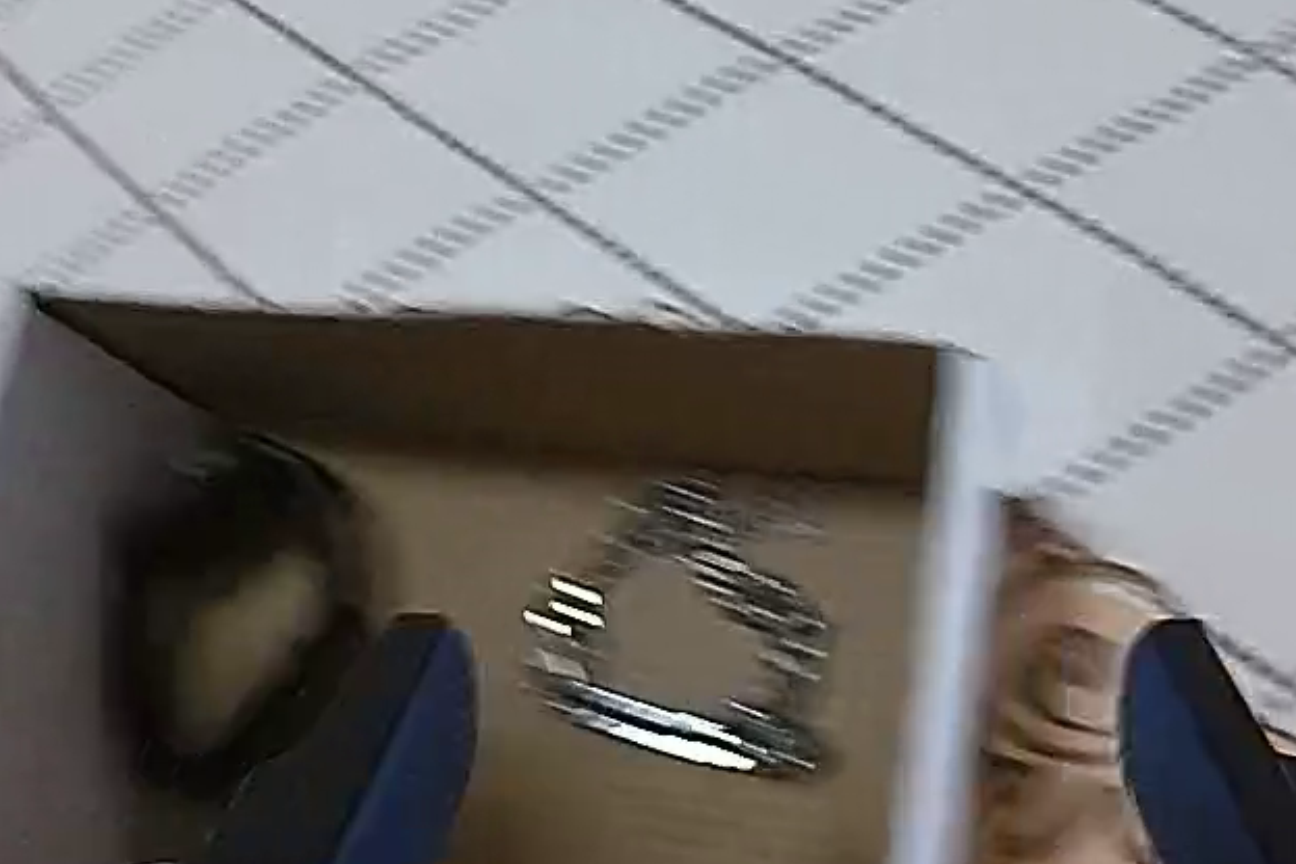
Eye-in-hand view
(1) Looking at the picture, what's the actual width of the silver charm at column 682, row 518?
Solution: about 5.9 cm
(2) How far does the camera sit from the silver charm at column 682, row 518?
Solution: about 24.2 cm
